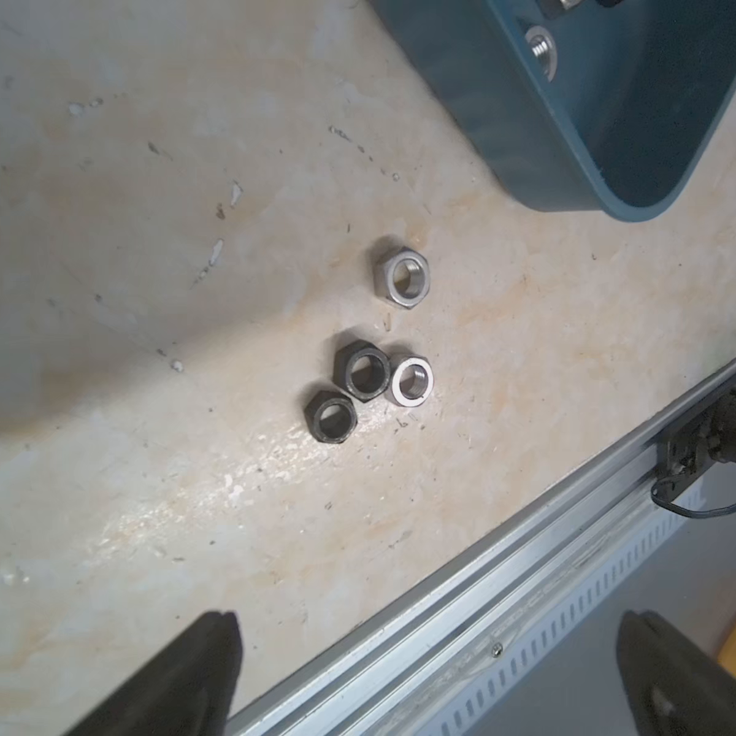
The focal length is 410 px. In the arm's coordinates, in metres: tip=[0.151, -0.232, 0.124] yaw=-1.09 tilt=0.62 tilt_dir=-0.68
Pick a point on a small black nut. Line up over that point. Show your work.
Small black nut: at (331, 417)
Going straight down, the gripper lands at: (281, 457)
Gap right in the picture ~ 0.023 m
Gap up in the picture ~ 0.015 m
Picture right, in the arm's axes = (cos(yaw), sin(yaw)) = (cos(-1.09), sin(-1.09)) = (0.462, -0.887)
Picture up, in the arm's axes = (-sin(yaw), cos(yaw)) = (0.887, 0.462)
Move = gap right * picture right + gap up * picture up = 0.023 * (0.462, -0.887) + 0.015 * (0.887, 0.462) = (0.024, -0.013) m
New position = tip + move = (0.151, -0.232) + (0.024, -0.013) = (0.175, -0.245) m
Length of the move = sqrt(0.024**2 + (-0.013)**2) = 0.027 m
Lined up before moving (within 0.02 m)? 0.027 >= 0.02, so no
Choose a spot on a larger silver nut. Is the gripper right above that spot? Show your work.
Larger silver nut: at (400, 272)
Going straight down, the gripper lands at: (281, 457)
Gap right in the picture ~ 0.063 m
Gap up in the picture ~ 0.077 m
Picture right, in the arm's axes = (cos(yaw), sin(yaw)) = (cos(-1.09), sin(-1.09)) = (0.462, -0.887)
Picture up, in the arm's axes = (-sin(yaw), cos(yaw)) = (0.887, 0.462)
Move = gap right * picture right + gap up * picture up = 0.063 * (0.462, -0.887) + 0.077 * (0.887, 0.462) = (0.097, -0.020) m
New position = tip + move = (0.151, -0.232) + (0.097, -0.020) = (0.248, -0.252) m
Length of the move = sqrt(0.097**2 + (-0.020)**2) = 0.099 m
Lined up (within 0.02 m)? 0.099 >= 0.02, so no
